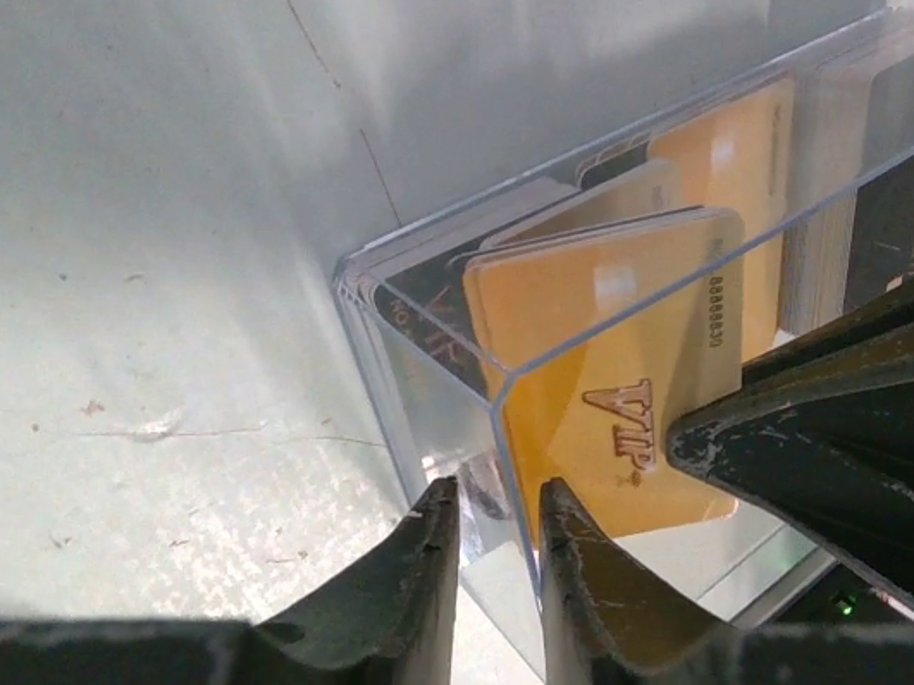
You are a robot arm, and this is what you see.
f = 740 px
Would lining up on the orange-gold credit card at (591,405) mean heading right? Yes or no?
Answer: Yes.
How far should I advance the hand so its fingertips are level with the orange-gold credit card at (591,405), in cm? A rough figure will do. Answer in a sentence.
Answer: The forward distance from the fingertips along the approach axis to the orange-gold credit card at (591,405) is 3cm.
